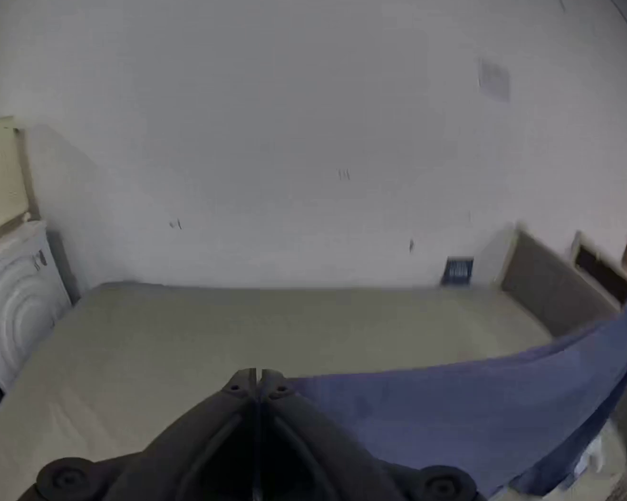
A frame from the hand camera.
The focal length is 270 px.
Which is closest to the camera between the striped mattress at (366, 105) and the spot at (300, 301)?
This photo doesn't show any striped mattress.
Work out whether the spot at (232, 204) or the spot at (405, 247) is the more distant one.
the spot at (405, 247)
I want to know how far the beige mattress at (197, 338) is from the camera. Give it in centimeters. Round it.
about 76 centimeters
